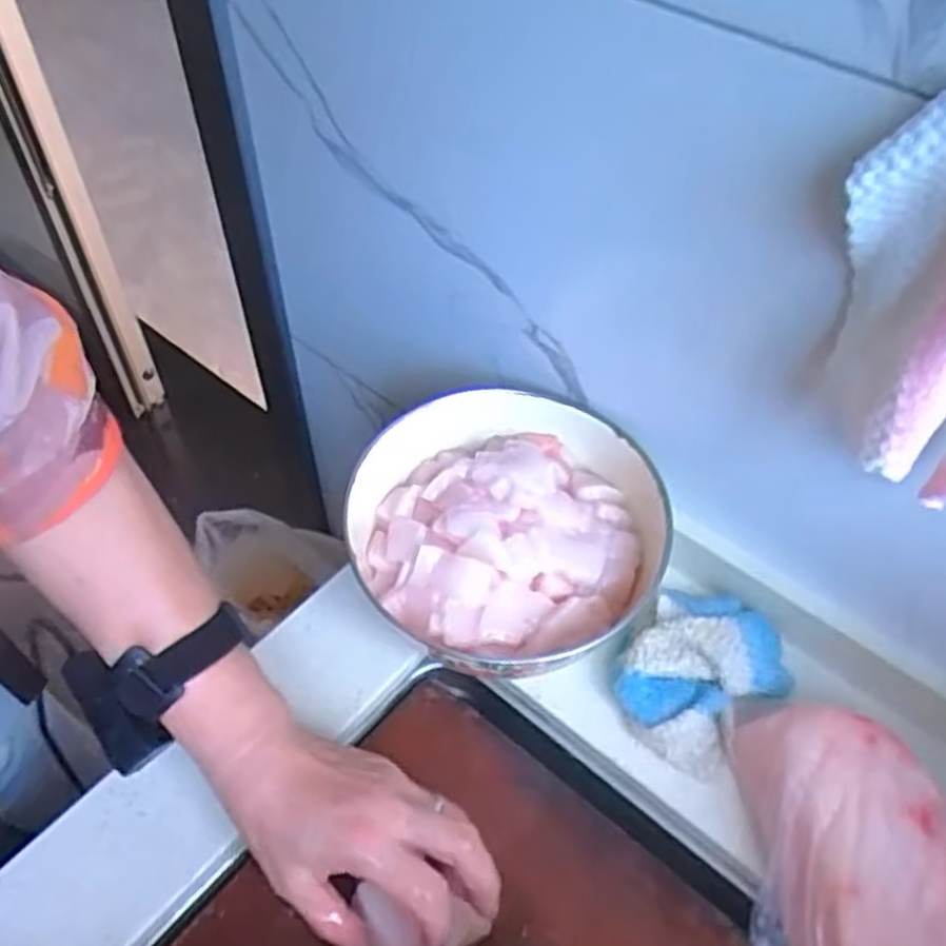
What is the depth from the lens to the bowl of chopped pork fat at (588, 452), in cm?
56.1
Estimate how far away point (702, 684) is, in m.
0.506
